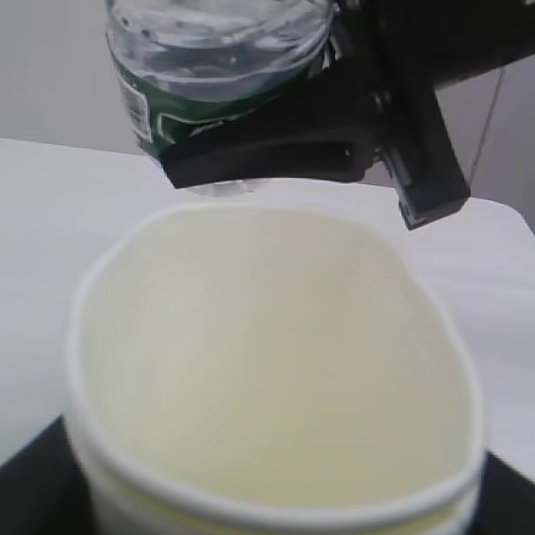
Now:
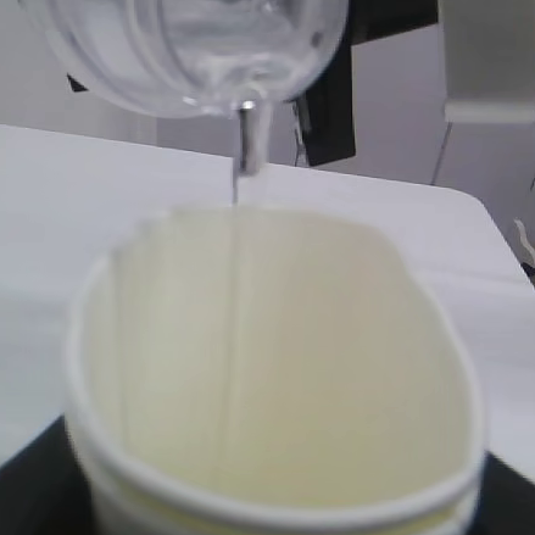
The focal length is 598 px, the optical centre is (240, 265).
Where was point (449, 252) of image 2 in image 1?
[485, 262]
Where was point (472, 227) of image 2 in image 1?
[508, 236]
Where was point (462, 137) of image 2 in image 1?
[497, 143]
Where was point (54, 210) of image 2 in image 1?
[109, 224]
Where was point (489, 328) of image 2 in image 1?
[525, 335]
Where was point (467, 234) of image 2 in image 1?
[503, 244]
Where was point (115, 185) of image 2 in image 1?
[163, 200]
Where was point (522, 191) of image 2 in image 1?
out of view
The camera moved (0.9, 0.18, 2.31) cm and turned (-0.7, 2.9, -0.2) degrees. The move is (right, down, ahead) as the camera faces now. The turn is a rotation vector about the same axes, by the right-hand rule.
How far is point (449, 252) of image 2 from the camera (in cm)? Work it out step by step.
Match in image 1: (485, 262)
Lens distortion: small
Corrected for the turn = (485, 262) rotated by (0.7, -2.9, 0.2) degrees = (450, 256)
Shift in y = 256 - 252 = 4 px, too small to triangulate
Estimated depth: about 40.1 cm
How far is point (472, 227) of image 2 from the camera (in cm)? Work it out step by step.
Match in image 1: (508, 236)
Lens distortion: small
Corrected for the turn = (508, 236) rotated by (0.7, -2.9, 0.2) degrees = (473, 230)
Shift in y = 230 - 227 = 3 px, too small to triangulate
Estimated depth: about 44.3 cm
